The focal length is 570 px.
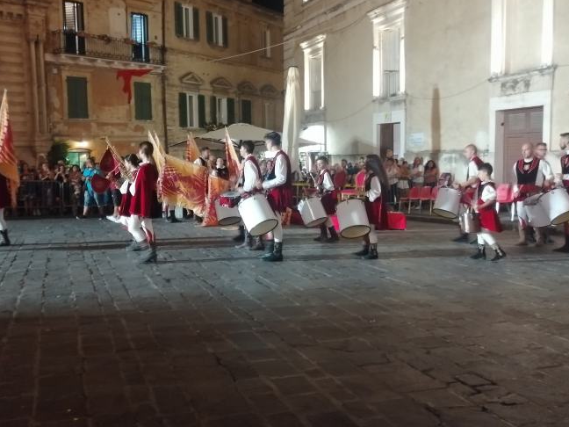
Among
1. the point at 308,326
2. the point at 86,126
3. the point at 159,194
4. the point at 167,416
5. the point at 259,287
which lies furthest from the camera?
the point at 86,126

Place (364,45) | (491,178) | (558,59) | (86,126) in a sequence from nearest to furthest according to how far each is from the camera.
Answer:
(491,178)
(558,59)
(364,45)
(86,126)

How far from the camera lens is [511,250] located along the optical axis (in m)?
9.57

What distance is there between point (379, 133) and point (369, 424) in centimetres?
1802

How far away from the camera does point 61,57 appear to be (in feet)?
82.4

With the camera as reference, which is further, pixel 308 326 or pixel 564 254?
pixel 564 254

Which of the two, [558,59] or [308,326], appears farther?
[558,59]

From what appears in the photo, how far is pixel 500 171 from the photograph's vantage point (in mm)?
15774

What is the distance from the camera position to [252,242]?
10243 mm

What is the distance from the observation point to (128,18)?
92.9 ft

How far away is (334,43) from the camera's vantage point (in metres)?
22.7

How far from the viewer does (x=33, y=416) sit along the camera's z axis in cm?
341

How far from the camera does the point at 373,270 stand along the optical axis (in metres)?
8.03

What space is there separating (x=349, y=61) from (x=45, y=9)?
1333 centimetres

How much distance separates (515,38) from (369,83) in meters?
6.34

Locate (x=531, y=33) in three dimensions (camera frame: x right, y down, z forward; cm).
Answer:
(633, -462, 1492)

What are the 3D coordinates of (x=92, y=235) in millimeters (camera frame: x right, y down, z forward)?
(-4135, 464, 12023)

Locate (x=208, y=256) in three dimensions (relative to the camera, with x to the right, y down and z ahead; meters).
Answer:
(-1.24, 0.71, 9.20)

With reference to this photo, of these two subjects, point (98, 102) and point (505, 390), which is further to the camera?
point (98, 102)

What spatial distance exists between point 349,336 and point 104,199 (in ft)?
41.5

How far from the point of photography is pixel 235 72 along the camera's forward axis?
34465 millimetres

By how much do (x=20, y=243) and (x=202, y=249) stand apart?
3.70 meters

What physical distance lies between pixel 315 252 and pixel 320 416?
242 inches
